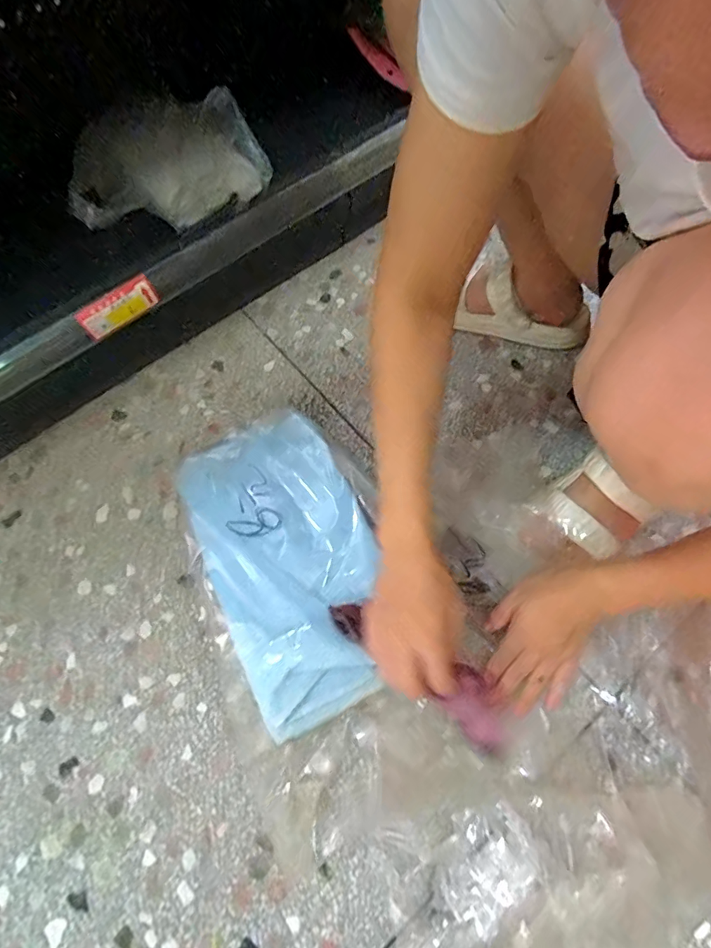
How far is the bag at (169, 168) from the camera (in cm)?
52.7
